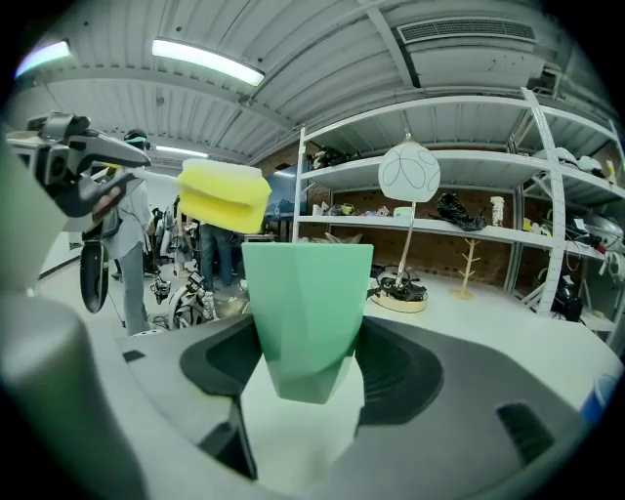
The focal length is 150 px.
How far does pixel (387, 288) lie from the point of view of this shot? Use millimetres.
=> Approximately 313 mm.
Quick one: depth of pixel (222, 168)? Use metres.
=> Approximately 0.109 m.
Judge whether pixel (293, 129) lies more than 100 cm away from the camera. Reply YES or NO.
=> YES.
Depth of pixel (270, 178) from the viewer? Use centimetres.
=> Approximately 215.3 cm.
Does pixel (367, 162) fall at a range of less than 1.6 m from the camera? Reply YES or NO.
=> YES.
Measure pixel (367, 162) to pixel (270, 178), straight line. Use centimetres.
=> Approximately 165.4 cm.
